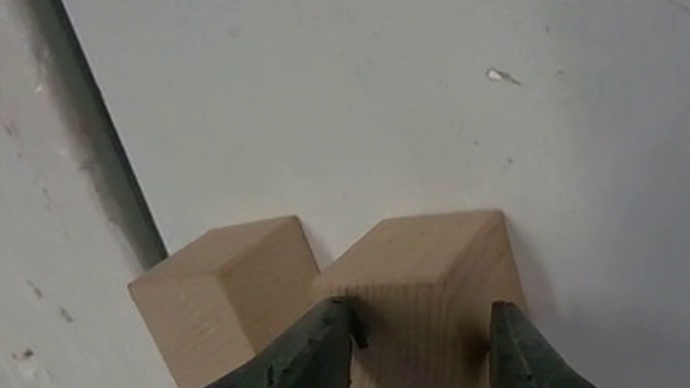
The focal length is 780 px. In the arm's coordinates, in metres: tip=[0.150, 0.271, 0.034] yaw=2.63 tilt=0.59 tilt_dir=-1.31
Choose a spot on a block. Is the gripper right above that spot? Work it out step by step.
Block: pixel (422, 279)
Where the gripper would land: (417, 317)
Error right in the image ≈ 0.002 m
Error up in the image ≈ 0.009 m
Image right, in the arm's axes = (cos(yaw), sin(yaw)) = (cos(2.63), sin(2.63)) = (-0.872, 0.490)
Image up, in the arm's axes = (-sin(yaw), cos(yaw)) = (-0.490, -0.872)
Move = error right · image right + error up · image up = 0.002 · (-0.872, 0.490) + 0.009 · (-0.490, -0.872) = (-0.006, -0.007) m
Target = tip + move = (0.150, 0.271) + (-0.006, -0.007) = (0.144, 0.264) m
Distance to move = √((-0.006)² + (-0.007)²) = 0.009 m
Lined up (within 0.02 m)? 0.009 < 0.02, so yes
